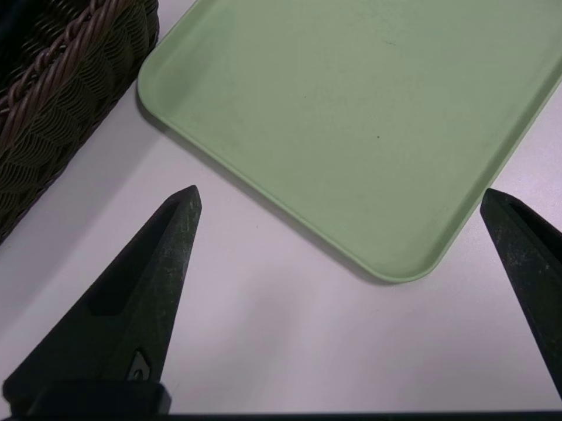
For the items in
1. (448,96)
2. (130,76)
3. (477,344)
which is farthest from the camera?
(130,76)

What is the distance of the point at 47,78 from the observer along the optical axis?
208 mm

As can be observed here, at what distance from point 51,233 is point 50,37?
0.514ft

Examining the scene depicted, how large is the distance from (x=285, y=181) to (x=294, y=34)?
123mm

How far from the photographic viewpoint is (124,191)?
0.995ft

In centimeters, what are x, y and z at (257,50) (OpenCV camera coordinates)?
(-1.8, -12.9, 30.7)

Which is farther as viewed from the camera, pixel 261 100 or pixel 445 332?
pixel 261 100

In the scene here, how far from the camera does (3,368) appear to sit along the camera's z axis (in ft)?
0.946

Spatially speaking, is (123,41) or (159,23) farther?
(159,23)

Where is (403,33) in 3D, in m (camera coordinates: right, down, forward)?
(0.099, -0.142, 0.296)

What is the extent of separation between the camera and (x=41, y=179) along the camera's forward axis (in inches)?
11.39

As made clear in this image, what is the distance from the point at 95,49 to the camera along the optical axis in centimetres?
22.1

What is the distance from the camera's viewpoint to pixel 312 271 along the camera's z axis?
0.902 feet

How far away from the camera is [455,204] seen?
10.56 inches

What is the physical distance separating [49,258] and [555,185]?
38.6 centimetres

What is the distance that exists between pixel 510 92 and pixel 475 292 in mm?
156

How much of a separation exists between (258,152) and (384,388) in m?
0.193

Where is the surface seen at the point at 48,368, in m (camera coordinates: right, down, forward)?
(-0.039, 0.027, 0.067)

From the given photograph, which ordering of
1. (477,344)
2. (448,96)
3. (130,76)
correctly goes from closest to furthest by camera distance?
(477,344), (448,96), (130,76)

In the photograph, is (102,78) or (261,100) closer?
(102,78)

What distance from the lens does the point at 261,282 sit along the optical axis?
0.912 feet

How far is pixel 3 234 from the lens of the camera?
296 mm

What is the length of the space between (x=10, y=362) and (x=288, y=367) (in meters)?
0.203
